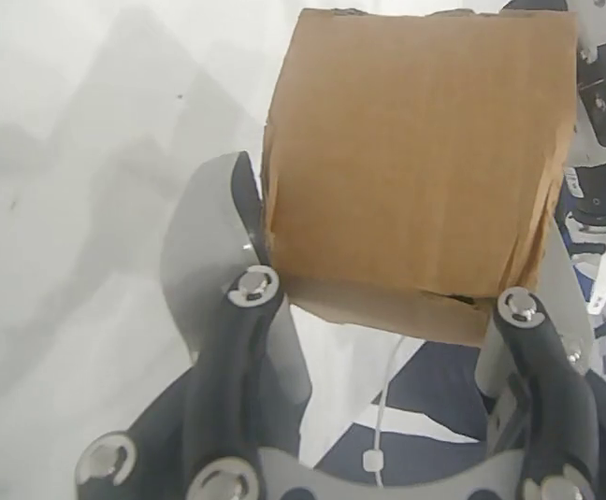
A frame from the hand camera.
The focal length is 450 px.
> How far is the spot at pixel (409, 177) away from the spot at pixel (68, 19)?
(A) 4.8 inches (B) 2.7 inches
A
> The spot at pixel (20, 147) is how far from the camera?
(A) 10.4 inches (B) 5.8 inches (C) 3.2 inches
B
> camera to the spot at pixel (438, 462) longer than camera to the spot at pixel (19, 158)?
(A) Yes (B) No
A
